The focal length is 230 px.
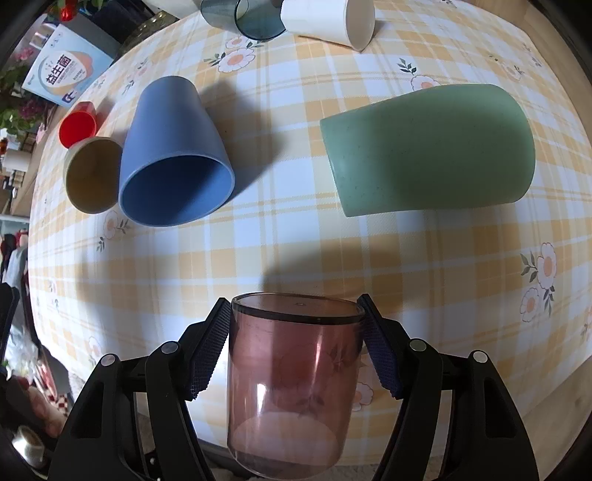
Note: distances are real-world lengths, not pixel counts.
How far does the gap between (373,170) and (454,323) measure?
11.6 centimetres

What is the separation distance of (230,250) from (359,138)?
10.8 cm

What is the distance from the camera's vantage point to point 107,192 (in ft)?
0.54

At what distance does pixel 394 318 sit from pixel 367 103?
5.95 inches

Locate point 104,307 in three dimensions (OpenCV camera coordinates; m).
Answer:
(-0.206, 0.067, 0.183)

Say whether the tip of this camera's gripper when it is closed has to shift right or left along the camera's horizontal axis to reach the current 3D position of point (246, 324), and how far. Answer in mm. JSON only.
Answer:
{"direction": "left", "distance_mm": 19}

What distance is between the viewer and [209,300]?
15.4 centimetres

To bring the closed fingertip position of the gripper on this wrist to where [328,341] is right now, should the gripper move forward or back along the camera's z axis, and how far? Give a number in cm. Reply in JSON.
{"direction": "back", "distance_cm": 4.8}

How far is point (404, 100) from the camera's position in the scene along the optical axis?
0.259ft

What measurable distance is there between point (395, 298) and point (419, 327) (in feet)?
0.09

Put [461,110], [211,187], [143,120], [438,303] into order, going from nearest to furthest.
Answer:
[461,110] < [143,120] < [438,303] < [211,187]

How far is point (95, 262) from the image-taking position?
0.620 feet

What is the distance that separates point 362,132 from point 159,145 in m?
0.10

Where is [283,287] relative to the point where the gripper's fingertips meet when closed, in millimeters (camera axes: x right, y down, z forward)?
(-6, -11, 14)

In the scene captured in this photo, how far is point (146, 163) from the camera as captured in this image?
8.7cm

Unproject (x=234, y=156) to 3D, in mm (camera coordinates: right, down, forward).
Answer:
(-43, -66, 157)

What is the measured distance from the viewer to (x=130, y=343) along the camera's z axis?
172mm

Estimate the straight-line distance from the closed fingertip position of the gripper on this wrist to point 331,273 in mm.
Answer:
32

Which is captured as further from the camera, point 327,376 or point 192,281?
point 192,281

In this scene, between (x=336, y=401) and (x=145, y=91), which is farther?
(x=145, y=91)

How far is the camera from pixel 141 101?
0.12m

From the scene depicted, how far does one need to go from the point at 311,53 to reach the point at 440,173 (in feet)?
0.54

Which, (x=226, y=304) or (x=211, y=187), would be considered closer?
(x=226, y=304)

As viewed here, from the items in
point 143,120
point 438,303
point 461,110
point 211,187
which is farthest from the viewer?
point 211,187

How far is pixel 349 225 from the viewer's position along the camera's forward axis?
13.7 cm

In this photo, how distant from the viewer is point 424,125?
0.07 meters

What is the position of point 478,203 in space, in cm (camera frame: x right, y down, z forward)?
(9.5, -2.2, 8.6)
